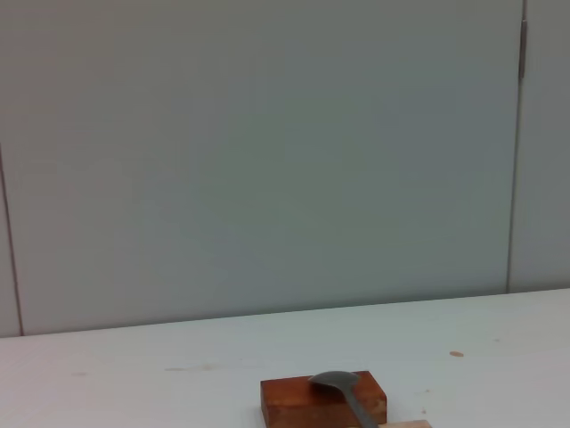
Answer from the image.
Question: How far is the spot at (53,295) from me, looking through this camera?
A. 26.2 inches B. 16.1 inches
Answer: B

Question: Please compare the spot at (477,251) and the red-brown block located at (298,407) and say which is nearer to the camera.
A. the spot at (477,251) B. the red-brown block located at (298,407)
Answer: B

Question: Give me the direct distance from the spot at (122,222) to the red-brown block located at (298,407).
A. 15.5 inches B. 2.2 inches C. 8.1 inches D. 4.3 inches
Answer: C

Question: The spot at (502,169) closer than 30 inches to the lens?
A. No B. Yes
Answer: B

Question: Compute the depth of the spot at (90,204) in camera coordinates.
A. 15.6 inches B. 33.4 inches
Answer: A

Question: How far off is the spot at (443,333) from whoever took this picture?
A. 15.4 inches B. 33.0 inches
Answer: A

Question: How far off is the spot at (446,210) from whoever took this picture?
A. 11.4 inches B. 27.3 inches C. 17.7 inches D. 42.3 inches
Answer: C

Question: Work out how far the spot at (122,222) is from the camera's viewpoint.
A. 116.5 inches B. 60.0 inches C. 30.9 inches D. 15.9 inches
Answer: D

